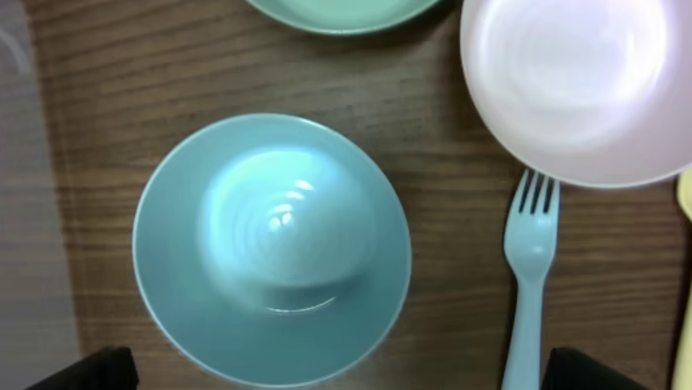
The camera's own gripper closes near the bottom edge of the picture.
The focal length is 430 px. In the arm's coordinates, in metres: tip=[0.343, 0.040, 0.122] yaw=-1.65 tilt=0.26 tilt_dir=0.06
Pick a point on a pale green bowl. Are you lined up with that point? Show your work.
Pale green bowl: pixel (334, 5)
Going straight down, the gripper lands at: (343, 239)
Error right in the picture: about -0.006 m
Error up in the picture: about 0.115 m
Picture right, in the arm's axes = (cos(yaw), sin(yaw)) = (cos(-1.65), sin(-1.65)) = (-0.079, -0.997)
Picture up, in the arm's axes = (-sin(yaw), cos(yaw)) = (0.997, -0.079)
Move = error right * picture right + error up * picture up = -0.006 * (-0.079, -0.997) + 0.115 * (0.997, -0.079) = (0.115, -0.003) m
New position = tip + move = (0.343, 0.040) + (0.115, -0.003) = (0.458, 0.037) m
Length of the move = sqrt(0.115^2 + (-0.003)^2) = 0.115 m
Lined up (within 0.02 m)? 0.115 >= 0.02, so no
